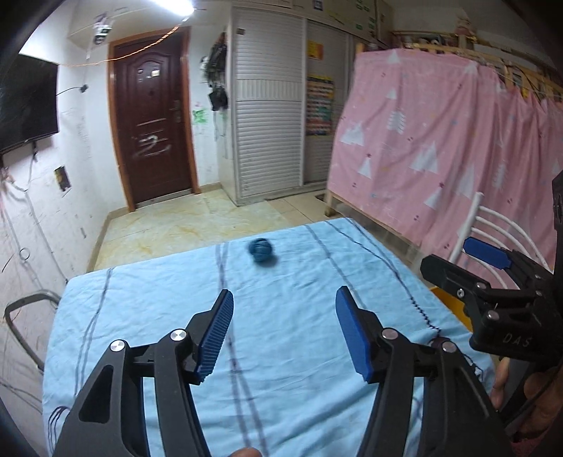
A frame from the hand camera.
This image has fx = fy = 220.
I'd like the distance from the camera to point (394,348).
6.6 cm
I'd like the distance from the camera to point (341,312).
10.8 cm
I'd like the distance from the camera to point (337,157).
161.9 cm
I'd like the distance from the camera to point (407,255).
127.5 cm
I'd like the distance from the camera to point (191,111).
185.7 cm
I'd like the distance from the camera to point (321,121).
205.7 cm
